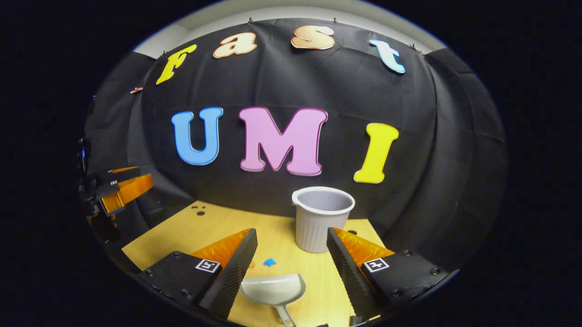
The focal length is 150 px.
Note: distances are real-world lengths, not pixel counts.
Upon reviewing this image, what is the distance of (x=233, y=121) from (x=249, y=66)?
293mm

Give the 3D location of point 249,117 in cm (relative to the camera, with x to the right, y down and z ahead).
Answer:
(-17.1, -22.8, 54.5)

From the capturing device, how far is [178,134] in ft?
1.90

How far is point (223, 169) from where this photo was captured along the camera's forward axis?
66.1 cm

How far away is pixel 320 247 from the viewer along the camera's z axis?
0.46m

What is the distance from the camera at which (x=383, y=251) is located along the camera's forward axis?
8.0 centimetres

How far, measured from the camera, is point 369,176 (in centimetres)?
59.5

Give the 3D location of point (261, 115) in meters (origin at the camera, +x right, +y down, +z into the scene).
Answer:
(-0.120, -0.235, 0.537)

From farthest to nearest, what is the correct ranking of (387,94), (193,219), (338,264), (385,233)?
(385,233) → (193,219) → (387,94) → (338,264)

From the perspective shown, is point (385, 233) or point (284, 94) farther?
point (385, 233)

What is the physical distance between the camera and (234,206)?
0.77 meters

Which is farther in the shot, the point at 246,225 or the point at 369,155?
the point at 246,225

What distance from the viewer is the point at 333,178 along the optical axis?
24.49 inches

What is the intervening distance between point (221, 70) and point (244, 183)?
2.092 feet

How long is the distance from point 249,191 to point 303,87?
0.59m

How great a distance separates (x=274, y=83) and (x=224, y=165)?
47.5cm

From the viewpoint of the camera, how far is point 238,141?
0.59 metres

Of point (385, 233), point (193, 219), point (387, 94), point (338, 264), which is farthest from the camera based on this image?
point (385, 233)

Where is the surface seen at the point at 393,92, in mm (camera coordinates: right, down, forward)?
(437, -364, 433)

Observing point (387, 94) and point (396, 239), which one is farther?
point (396, 239)

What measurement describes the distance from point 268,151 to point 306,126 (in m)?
0.19

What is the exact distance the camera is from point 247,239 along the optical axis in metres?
0.12

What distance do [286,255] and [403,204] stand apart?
70.3cm
